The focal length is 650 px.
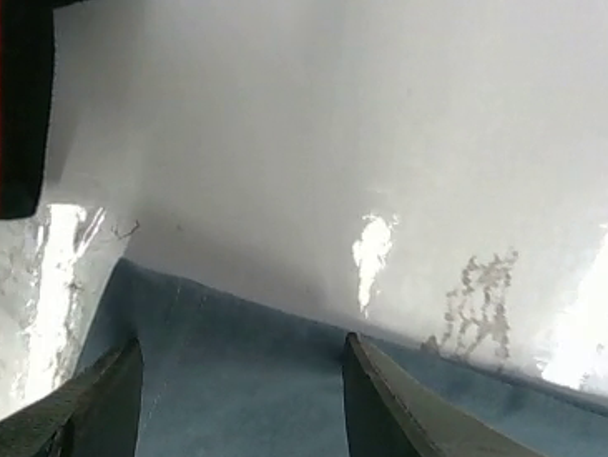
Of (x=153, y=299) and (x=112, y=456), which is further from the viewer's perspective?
(x=153, y=299)

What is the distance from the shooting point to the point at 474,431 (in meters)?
0.09

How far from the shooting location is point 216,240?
0.15m

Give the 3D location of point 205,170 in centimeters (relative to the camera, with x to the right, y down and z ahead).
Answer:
(-2.2, -1.3, 14.4)

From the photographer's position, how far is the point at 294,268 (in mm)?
153

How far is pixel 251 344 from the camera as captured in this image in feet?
0.52

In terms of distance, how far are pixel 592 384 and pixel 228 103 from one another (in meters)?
0.12

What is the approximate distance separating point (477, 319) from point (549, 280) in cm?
1.9

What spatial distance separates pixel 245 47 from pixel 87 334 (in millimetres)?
76

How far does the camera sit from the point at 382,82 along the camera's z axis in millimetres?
143

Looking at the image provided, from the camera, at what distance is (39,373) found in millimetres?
154

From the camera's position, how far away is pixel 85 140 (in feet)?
0.46

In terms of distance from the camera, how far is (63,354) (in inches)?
6.02

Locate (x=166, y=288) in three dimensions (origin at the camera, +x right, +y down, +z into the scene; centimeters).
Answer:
(-3.2, 1.4, 15.1)

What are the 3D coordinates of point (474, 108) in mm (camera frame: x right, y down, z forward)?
(37, -26, 147)

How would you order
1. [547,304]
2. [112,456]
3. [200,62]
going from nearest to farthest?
[112,456] → [200,62] → [547,304]

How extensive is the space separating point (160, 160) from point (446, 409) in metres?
0.08

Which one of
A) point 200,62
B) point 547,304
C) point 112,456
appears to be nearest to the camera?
point 112,456

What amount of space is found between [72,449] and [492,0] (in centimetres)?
11.8

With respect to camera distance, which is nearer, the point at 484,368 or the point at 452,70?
the point at 452,70

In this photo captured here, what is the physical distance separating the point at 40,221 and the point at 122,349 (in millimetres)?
36

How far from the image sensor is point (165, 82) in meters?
0.14
